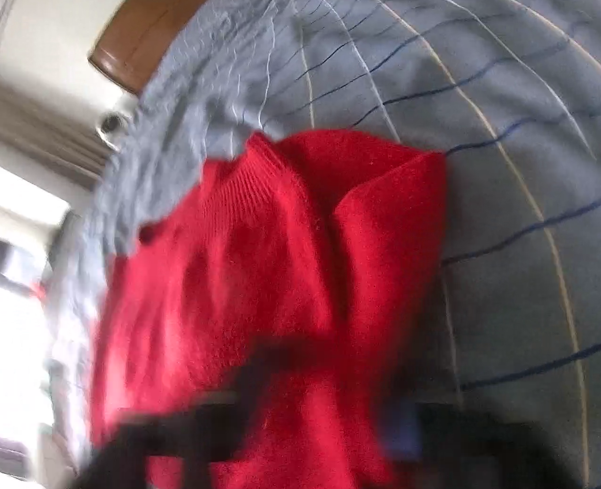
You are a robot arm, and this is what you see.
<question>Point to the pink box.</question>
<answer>I can't see the pink box here.</answer>
